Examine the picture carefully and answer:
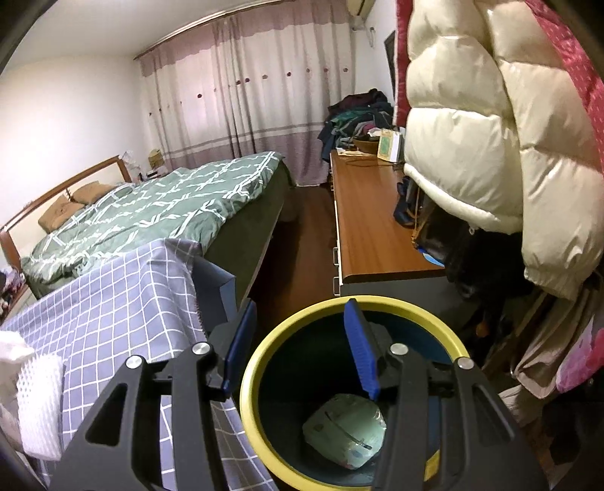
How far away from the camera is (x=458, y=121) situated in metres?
0.18

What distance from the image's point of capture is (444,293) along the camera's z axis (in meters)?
0.49

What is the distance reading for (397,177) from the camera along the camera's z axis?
1.06 meters

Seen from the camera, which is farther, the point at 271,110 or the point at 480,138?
the point at 271,110

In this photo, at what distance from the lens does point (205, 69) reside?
2115mm

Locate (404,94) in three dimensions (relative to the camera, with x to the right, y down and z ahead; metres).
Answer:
(0.221, -0.322, 0.374)

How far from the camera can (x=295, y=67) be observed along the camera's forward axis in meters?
2.09

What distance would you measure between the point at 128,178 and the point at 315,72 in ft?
8.77

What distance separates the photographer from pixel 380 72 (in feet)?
5.68

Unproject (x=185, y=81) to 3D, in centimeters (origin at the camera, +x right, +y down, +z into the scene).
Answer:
(-150.9, -218.7, 219.9)

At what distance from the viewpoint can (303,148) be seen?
2.59m

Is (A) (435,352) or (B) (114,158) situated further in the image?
(B) (114,158)

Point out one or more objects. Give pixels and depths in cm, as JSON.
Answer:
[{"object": "yellow-rimmed bin", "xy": [256, 363], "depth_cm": 21.7}, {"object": "bed", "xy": [151, 212], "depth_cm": 112.1}, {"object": "pale green packet", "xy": [345, 431], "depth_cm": 29.6}, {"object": "wooden desk", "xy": [370, 234], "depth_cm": 64.6}]

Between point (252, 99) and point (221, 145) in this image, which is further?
point (221, 145)

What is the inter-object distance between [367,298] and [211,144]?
3.02 m

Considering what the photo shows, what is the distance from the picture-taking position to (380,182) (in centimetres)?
101.5

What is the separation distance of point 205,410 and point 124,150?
3.50 metres

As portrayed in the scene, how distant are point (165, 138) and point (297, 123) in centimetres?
187.9
